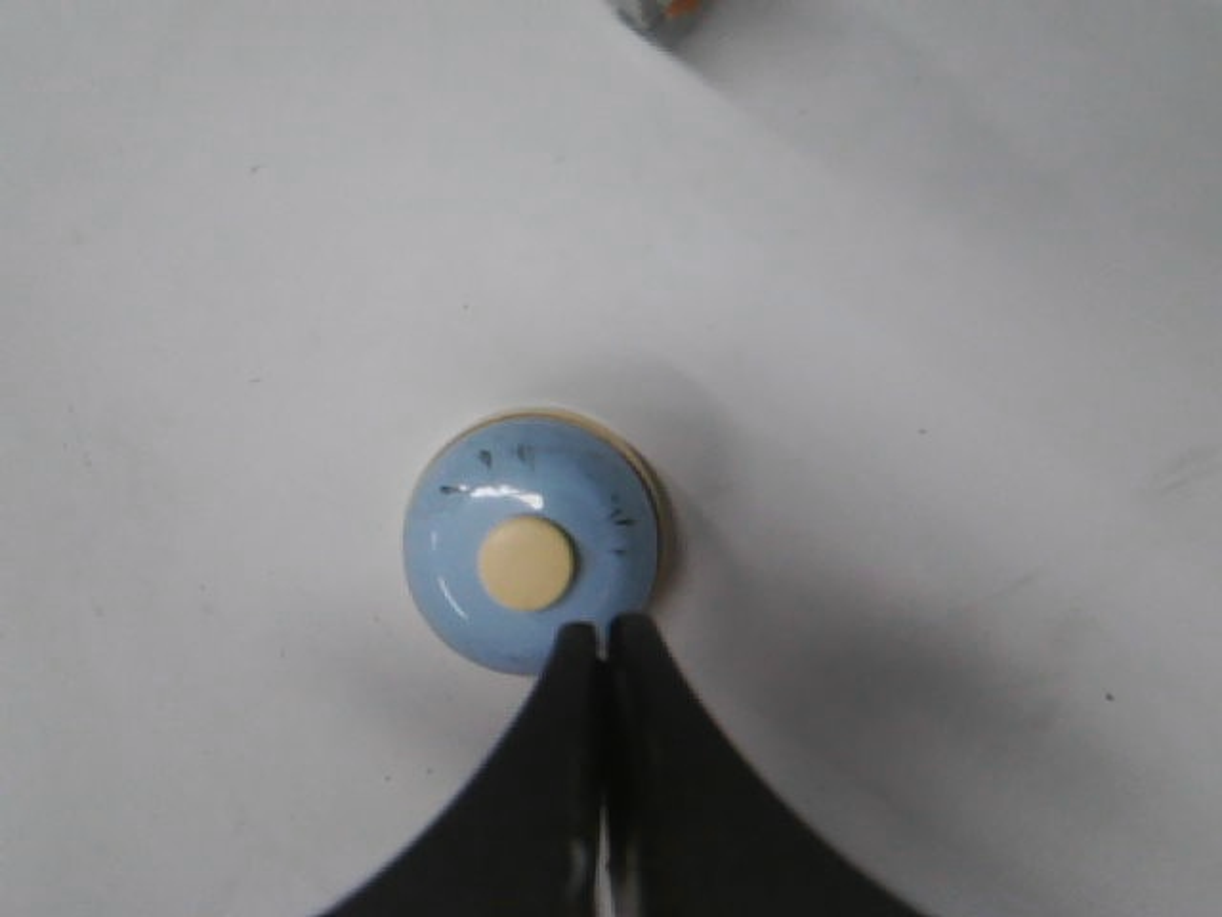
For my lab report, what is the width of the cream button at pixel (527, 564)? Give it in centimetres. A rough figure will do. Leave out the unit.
2
